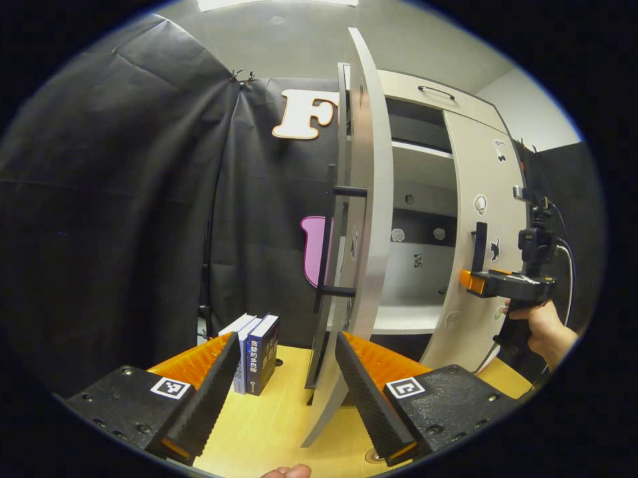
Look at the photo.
Give the depth of point (161, 377) relative to the camera.
~5.5 cm

Give the depth of point (268, 303) relative to the camera.
~72.0 cm

Give the depth of point (325, 147) relative to the camera.
~68.2 cm

Give the depth of point (323, 110) relative to the camera.
~66.7 cm

Give the depth of point (394, 269) relative to the camera.
~65.6 cm

Give the depth of point (254, 90) relative to the camera.
~66.5 cm

